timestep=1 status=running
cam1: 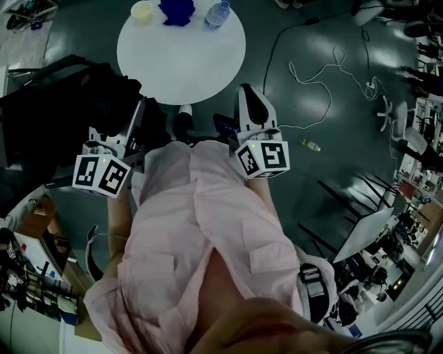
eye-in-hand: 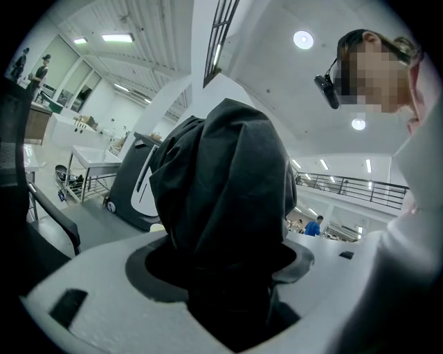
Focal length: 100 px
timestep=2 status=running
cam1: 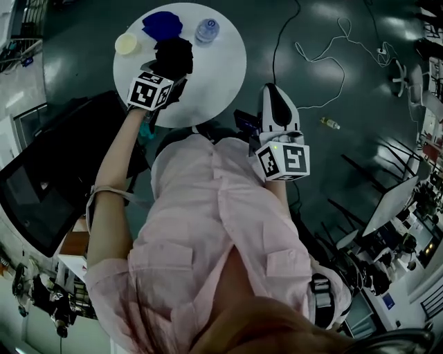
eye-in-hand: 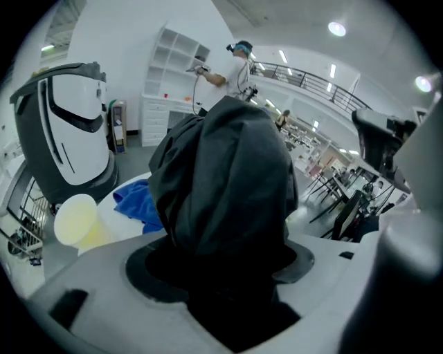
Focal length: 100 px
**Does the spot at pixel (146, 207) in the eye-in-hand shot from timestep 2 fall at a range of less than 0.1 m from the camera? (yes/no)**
no

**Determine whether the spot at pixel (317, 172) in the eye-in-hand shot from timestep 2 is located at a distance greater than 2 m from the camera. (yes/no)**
yes

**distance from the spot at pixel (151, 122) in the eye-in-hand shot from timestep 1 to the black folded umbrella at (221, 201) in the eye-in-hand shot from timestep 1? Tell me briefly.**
That's roughly 1.91 m.

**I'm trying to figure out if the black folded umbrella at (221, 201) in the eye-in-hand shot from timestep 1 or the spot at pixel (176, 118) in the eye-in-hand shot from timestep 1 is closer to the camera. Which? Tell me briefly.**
Pretty sure it's the black folded umbrella at (221, 201) in the eye-in-hand shot from timestep 1.

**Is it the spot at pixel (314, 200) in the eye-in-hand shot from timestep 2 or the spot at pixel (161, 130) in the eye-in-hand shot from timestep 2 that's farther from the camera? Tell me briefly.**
The spot at pixel (314, 200) in the eye-in-hand shot from timestep 2 sits farther back.

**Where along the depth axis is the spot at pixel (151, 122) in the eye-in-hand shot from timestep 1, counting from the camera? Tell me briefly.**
The spot at pixel (151, 122) in the eye-in-hand shot from timestep 1 sits about 1.36 m away.

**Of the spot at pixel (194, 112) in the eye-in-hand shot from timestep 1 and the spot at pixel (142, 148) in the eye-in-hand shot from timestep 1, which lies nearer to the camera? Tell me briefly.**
The spot at pixel (142, 148) in the eye-in-hand shot from timestep 1 is nearer the lens.

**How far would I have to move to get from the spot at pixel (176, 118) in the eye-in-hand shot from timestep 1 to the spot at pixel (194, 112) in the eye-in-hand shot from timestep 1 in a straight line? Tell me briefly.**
It comes to 2.85 m.

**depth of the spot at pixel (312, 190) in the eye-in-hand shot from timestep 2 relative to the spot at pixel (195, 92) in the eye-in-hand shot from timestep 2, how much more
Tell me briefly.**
Just about 0.64 m.

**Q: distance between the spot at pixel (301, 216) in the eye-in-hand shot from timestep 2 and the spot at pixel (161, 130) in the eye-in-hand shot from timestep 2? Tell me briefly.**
About 2.76 m, straight-line.

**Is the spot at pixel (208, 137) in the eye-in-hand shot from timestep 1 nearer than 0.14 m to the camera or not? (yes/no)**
yes

